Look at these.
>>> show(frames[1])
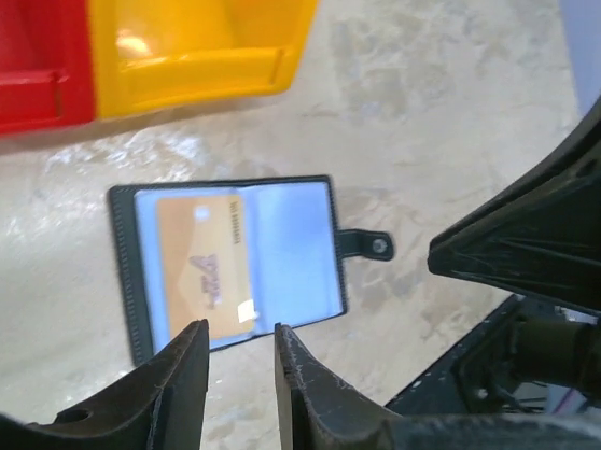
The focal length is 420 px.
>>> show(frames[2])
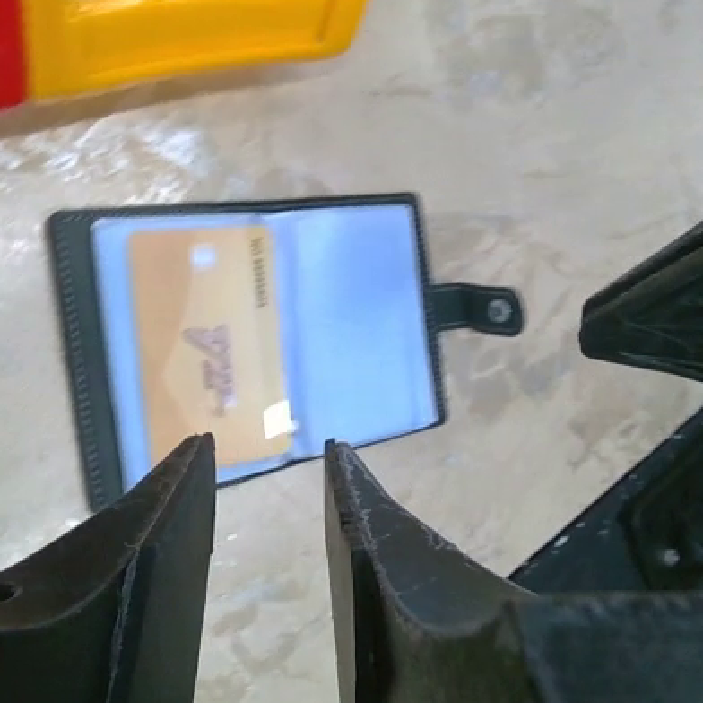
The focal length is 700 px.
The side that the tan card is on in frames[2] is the left.
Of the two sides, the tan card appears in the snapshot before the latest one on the left.
